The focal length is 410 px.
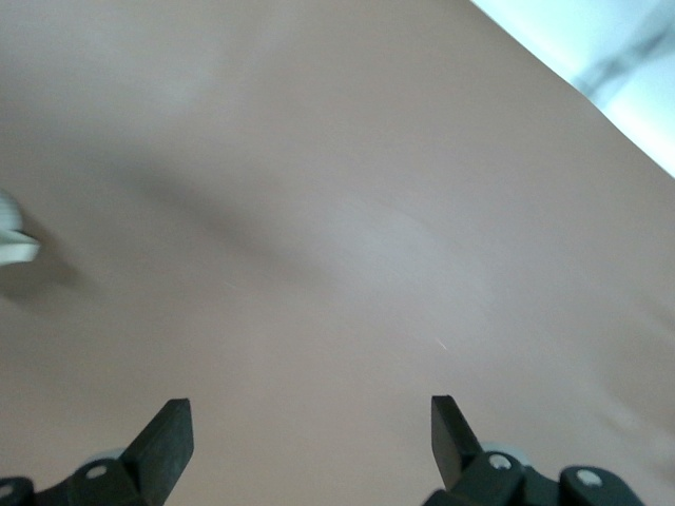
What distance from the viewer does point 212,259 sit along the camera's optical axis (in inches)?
16.59

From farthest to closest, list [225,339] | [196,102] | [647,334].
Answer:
[647,334] > [225,339] > [196,102]

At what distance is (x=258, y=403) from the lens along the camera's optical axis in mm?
445

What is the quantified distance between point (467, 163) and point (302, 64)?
0.198 meters

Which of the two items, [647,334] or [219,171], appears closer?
[219,171]

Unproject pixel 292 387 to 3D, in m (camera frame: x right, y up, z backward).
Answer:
(-0.052, -0.145, -0.446)

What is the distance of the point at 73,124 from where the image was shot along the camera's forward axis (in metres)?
0.393

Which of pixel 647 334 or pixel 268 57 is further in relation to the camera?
pixel 647 334

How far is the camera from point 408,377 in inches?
17.96

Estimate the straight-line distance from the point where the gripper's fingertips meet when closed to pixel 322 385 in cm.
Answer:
29.7

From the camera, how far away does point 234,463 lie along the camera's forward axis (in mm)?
452

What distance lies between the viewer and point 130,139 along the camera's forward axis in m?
0.399

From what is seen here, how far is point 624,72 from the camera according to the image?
430 millimetres

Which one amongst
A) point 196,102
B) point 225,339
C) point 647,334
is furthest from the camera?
point 647,334

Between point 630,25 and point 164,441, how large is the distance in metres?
0.552

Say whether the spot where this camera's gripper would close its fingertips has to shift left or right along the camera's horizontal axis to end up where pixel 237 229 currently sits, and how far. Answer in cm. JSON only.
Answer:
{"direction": "left", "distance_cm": 9.4}

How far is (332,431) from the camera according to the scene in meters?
0.457

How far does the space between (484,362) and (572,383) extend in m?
0.112

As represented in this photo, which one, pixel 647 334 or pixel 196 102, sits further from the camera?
pixel 647 334

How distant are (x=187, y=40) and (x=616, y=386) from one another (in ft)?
1.988

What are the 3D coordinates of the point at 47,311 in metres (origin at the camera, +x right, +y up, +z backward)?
(-0.299, -0.058, -0.413)

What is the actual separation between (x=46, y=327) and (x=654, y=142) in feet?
2.220

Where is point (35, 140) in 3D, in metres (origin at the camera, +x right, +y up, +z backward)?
(-0.295, 0.111, -0.392)

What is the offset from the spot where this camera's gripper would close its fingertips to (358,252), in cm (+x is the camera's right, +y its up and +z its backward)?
(3.0, 6.2, -27.0)

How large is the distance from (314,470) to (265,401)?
0.334ft

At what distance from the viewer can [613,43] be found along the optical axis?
16.73 inches

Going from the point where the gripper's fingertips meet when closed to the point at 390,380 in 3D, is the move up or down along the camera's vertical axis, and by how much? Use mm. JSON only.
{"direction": "down", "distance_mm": 80}
